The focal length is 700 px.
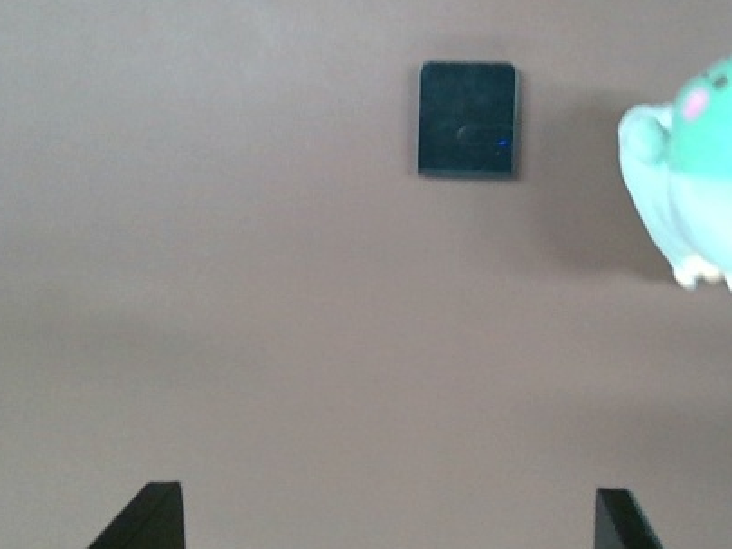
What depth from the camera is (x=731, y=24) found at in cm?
47.0

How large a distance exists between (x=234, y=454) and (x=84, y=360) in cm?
15.0

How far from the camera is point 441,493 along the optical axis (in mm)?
578

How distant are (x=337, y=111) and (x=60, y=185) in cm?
23.8

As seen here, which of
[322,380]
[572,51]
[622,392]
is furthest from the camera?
[322,380]

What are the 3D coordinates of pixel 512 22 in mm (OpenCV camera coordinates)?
(108, -186, 501)

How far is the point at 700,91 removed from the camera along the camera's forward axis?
0.352 metres

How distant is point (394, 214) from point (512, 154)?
101mm

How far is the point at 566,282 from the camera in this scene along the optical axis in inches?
20.75

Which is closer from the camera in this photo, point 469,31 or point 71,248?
point 469,31

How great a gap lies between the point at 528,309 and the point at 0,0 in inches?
19.00

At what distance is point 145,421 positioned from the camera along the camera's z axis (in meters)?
0.619

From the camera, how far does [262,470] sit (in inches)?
23.86

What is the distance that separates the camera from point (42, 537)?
0.660 meters

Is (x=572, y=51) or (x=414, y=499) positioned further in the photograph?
(x=414, y=499)

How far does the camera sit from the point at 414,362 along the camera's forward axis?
562mm

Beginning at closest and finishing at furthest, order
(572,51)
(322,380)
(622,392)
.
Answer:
(572,51) < (622,392) < (322,380)

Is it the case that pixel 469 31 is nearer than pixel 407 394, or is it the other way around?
pixel 469 31

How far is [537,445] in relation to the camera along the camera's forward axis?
555mm

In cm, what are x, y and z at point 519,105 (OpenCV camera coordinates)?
(11.5, -12.7, 51.1)

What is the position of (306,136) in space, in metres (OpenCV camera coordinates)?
(-0.045, -0.107, 0.547)

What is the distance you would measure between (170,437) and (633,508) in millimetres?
540

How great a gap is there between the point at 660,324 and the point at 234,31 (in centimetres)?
39.8
